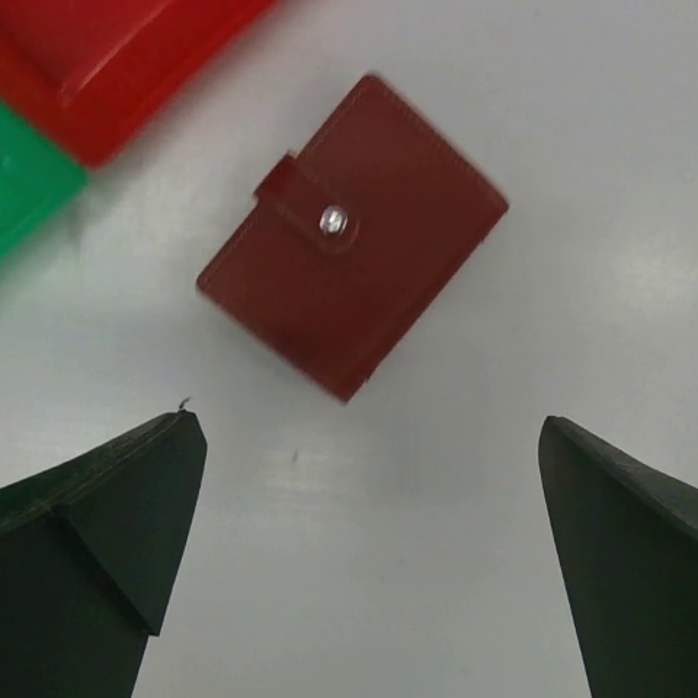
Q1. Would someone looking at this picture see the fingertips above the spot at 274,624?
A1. Yes.

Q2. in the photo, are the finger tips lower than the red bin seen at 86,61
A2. Yes.

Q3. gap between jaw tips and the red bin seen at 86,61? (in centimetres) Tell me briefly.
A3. From the end effector fingertips to the red bin seen at 86,61 it is 14.4 cm.

